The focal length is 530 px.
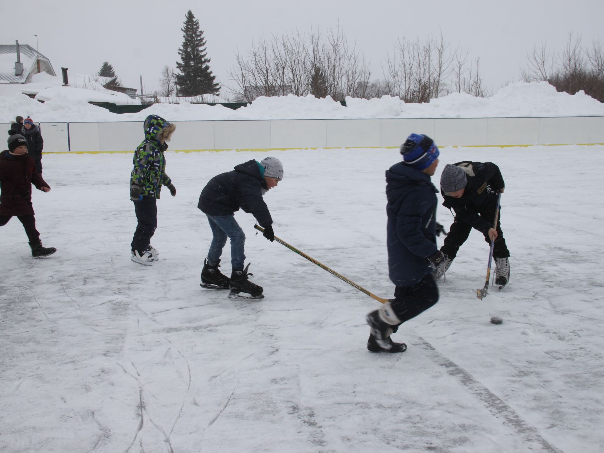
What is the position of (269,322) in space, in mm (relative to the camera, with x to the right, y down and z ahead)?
(-217, 632, 3505)

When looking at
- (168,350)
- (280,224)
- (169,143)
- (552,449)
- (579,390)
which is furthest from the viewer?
(169,143)

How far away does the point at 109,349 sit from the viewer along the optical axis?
3082mm

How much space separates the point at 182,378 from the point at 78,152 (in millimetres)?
15664

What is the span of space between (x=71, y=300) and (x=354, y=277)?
222 cm

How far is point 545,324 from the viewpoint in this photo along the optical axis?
3.39m

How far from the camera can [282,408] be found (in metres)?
2.40

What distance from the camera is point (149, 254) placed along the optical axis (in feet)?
16.2

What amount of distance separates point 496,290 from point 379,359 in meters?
1.63

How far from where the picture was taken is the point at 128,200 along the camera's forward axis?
863 centimetres

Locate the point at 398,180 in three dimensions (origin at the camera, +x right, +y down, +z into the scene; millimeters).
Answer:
(499, -236, 2736)

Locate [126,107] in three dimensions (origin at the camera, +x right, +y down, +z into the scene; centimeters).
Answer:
(-731, -493, 2216)

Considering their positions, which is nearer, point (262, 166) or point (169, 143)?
point (262, 166)

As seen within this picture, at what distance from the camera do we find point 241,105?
2394cm

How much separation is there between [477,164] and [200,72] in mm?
49177

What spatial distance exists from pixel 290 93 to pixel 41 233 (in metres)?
22.0

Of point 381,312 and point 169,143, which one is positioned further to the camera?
point 169,143

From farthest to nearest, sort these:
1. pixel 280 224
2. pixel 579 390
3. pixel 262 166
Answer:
1. pixel 280 224
2. pixel 262 166
3. pixel 579 390

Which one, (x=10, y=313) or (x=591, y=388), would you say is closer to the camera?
(x=591, y=388)

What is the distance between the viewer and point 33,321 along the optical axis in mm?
3521

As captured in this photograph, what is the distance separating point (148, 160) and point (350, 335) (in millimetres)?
2518

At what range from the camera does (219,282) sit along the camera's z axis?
167 inches

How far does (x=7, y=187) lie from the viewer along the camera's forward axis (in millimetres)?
4986
